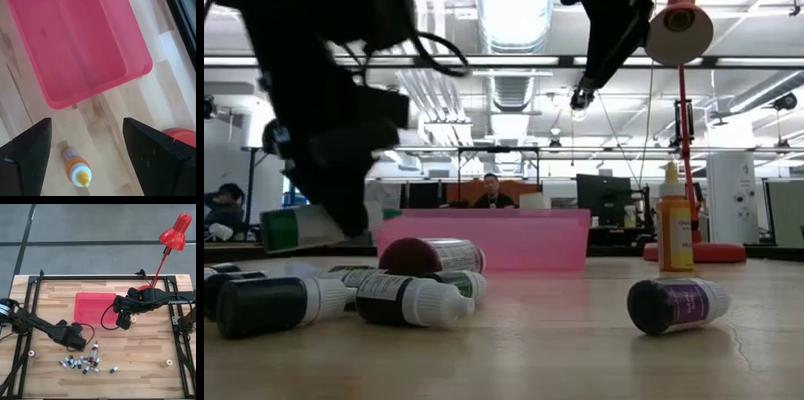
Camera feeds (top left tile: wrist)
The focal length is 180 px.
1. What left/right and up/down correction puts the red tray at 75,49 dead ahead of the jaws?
The planar move that aligns the end effector with the red tray at 75,49 is 0.4 in left and 1.0 in up.
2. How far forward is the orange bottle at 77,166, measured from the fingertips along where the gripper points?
The forward offset of the orange bottle at 77,166 from the gripper's fingertips along the tool axis is 3.5 in.
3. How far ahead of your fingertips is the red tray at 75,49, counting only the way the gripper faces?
Looking down the gripper's axis, the fingertips are behind the red tray at 75,49 by 9.9 in.
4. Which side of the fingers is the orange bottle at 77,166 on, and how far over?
The left/right gap between the gripper fingers and the orange bottle at 77,166 measures 0.3 in left.
